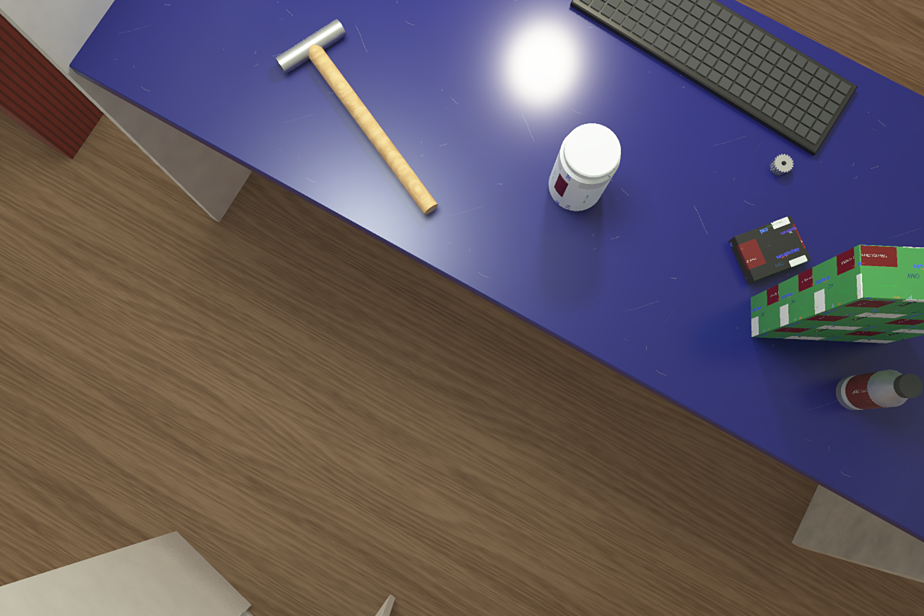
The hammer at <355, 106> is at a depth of 115.7 centimetres.
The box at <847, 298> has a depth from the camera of 86.1 centimetres.
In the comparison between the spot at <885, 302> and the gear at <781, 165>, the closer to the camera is the spot at <885, 302>.
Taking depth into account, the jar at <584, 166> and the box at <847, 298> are 35.3 centimetres apart.
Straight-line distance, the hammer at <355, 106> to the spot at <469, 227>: 24.5 centimetres.
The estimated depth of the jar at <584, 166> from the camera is 102.0 centimetres.
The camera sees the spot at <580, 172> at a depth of 101.9 centimetres.
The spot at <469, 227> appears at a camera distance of 115.5 centimetres.
